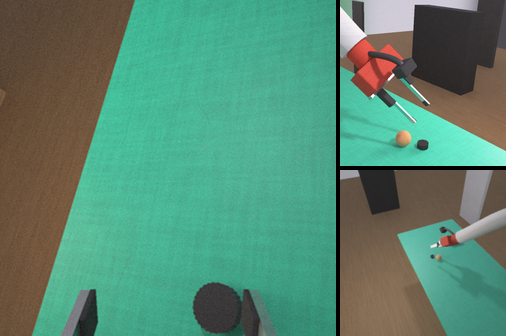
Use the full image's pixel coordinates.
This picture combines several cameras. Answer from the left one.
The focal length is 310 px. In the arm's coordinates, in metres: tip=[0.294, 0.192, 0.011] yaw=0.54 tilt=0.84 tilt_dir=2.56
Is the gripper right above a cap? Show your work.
Cap: at (217, 308)
Spot straight below the gripper: (233, 312)
Gap right in the image ≈ -0.010 m
Gap up in the image ≈ 0.003 m
Image right, in the arm's axes = (cos(yaw), sin(yaw)) = (cos(0.54), sin(0.54)) = (0.858, 0.514)
Image up, in the arm's axes = (-sin(yaw), cos(yaw)) = (-0.514, 0.858)
Move = gap right · image right + gap up · image up = -0.010 · (0.858, 0.514) + 0.003 · (-0.514, 0.858) = (-0.010, -0.003) m
Goal = tip + move = (0.294, 0.192) + (-0.010, -0.003) = (0.284, 0.189) m
Distance to move = √((-0.010)² + (-0.003)²) = 0.010 m
Lined up (within 0.02 m)? 0.010 < 0.02, so yes
